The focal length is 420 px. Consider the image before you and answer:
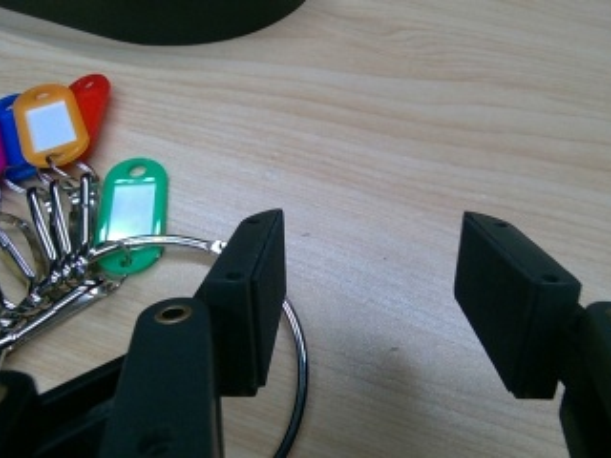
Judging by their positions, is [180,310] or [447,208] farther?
[447,208]

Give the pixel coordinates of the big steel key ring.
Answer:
(289, 315)

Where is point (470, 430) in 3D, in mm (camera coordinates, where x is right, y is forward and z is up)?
(47, 114, -57)

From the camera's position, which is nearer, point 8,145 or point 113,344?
point 113,344

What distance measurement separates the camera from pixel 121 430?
48 millimetres

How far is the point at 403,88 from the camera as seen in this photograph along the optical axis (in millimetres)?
185

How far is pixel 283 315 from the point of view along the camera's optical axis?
131 millimetres

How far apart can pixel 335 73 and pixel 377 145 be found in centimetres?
4.6

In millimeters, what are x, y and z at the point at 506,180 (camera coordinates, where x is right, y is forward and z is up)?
(80, 159, 19)

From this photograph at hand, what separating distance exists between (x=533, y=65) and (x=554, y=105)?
0.028m

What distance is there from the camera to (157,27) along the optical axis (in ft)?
0.618

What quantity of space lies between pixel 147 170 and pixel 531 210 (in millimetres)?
144

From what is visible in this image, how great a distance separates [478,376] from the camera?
12.1cm

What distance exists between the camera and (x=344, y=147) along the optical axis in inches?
6.55

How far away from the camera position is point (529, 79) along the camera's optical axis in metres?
0.190

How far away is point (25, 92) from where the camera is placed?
0.169 meters

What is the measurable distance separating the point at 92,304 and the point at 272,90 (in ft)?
0.361

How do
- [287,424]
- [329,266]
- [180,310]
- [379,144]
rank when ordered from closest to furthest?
[180,310]
[287,424]
[329,266]
[379,144]
